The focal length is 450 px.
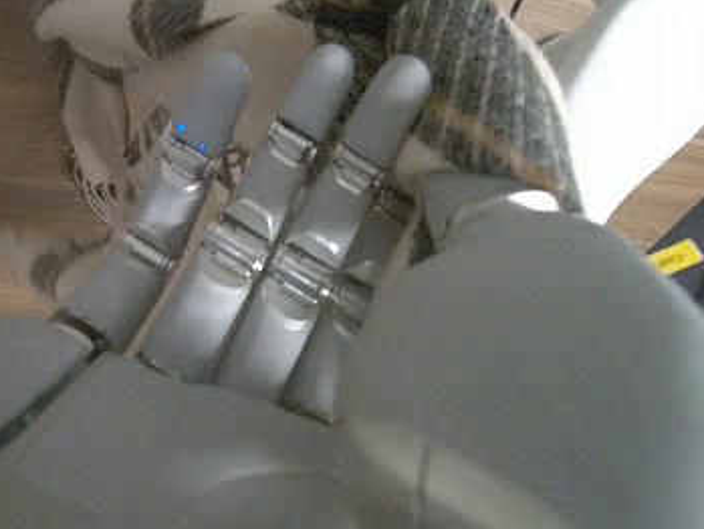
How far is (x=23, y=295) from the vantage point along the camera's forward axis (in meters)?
0.49

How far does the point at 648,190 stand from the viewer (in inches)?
32.34

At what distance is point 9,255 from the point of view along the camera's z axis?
447mm

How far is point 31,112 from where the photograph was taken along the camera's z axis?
372 mm

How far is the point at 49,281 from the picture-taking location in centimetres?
46.6
